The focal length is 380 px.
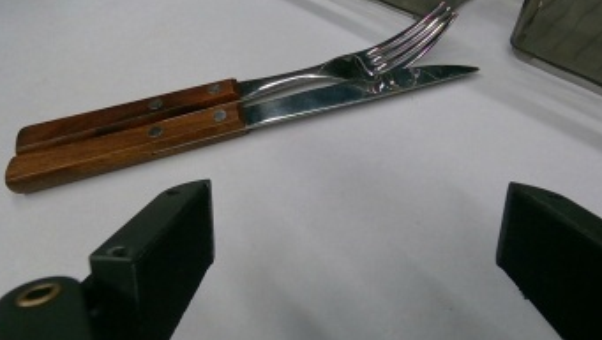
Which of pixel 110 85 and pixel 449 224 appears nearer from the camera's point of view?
pixel 449 224

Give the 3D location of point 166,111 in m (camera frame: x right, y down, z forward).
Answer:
(-0.058, -0.025, 0.167)

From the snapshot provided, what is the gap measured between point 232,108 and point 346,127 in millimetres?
49

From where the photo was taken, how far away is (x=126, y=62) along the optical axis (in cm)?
21.0

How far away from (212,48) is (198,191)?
0.14 metres

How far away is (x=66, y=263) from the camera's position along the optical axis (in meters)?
0.14

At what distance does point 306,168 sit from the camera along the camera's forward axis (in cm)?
15.2

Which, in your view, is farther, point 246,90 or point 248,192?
point 246,90

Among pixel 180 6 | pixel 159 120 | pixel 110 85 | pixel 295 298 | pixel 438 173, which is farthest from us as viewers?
pixel 180 6

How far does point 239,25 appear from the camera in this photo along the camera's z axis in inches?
8.62

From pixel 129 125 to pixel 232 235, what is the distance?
0.07 meters

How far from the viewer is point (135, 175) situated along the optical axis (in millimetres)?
160

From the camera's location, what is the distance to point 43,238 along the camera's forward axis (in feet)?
0.48

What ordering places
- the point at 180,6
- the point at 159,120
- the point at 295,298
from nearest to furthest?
the point at 295,298 < the point at 159,120 < the point at 180,6

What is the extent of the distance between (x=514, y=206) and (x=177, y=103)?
5.42 inches

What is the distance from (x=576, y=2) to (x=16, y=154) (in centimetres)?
23.5

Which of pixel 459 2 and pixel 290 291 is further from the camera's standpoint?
pixel 459 2

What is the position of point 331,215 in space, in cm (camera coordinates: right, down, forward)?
(1.1, 1.6, 13.7)

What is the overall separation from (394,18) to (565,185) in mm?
123

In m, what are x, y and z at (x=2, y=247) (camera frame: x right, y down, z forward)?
(-0.111, 0.029, 0.146)

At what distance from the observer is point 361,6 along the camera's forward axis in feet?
0.71

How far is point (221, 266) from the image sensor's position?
13.1cm

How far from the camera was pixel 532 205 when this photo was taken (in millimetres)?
82
